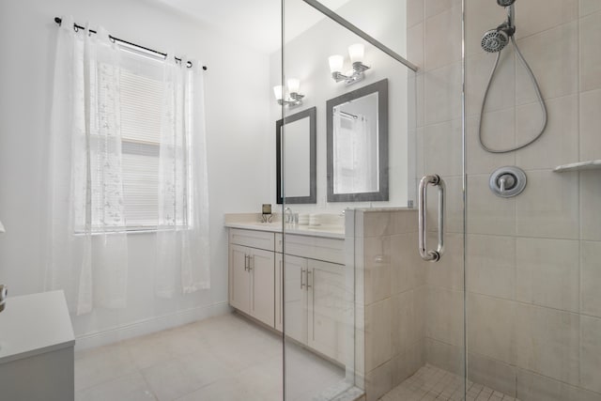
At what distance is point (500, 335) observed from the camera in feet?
4.62

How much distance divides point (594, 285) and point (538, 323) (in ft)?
0.92

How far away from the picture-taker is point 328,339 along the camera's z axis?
4.46 ft

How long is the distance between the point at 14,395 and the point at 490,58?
2.28 meters

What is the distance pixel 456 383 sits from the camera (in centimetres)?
137

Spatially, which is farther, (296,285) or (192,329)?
(192,329)

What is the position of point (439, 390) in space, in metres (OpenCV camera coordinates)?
(0.67, 0.91, 1.37)

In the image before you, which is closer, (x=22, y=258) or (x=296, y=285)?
(x=296, y=285)

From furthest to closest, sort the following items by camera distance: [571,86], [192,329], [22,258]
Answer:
[192,329] > [22,258] > [571,86]

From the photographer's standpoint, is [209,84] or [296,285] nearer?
[296,285]

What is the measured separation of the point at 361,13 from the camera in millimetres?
1456

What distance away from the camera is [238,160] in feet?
9.95

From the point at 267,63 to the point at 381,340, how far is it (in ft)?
9.97

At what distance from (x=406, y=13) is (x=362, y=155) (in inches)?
37.4

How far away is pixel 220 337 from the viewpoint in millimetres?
2336

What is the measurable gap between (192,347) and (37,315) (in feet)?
4.15

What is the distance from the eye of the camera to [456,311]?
1.43 metres

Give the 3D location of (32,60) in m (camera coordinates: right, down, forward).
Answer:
(-1.87, -0.98, 1.99)

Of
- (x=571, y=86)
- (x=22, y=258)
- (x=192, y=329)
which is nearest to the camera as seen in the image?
(x=571, y=86)

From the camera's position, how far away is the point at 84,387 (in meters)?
1.68

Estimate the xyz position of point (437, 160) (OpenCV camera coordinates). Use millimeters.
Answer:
(687, -203, 1432)

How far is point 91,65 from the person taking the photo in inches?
82.6

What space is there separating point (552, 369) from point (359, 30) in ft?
6.01
